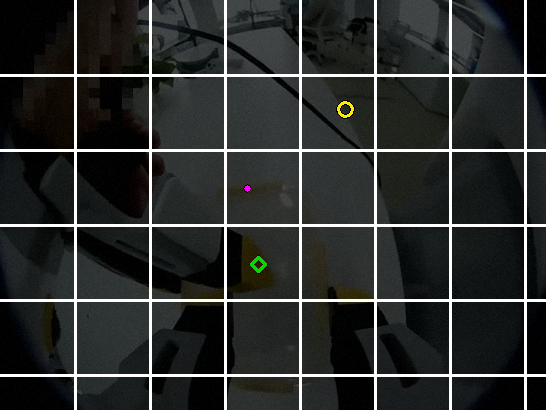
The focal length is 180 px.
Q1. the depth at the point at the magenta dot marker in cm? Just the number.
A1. 24.9

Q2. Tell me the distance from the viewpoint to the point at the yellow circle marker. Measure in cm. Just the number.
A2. 142.6

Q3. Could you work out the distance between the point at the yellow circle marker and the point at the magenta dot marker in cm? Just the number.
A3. 160.3

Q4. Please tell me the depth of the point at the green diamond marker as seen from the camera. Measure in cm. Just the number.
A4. 9.8

